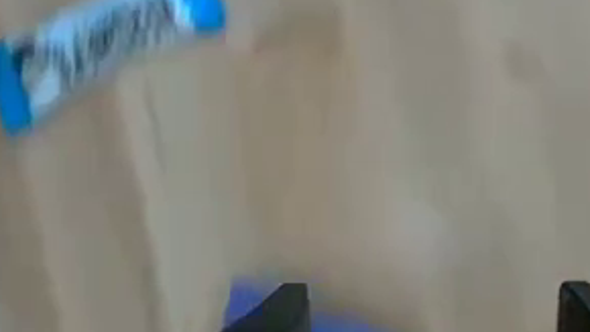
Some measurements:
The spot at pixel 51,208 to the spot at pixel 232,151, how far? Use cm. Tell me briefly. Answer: Straight line: 7.6 centimeters.
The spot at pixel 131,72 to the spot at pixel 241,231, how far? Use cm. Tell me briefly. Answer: Straight line: 7.4 centimeters.
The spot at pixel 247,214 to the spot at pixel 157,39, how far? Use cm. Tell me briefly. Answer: Straight line: 7.1 centimeters.
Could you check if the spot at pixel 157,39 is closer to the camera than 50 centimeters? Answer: yes
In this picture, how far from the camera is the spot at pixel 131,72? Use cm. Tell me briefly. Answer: Estimated at 26.1 centimeters.
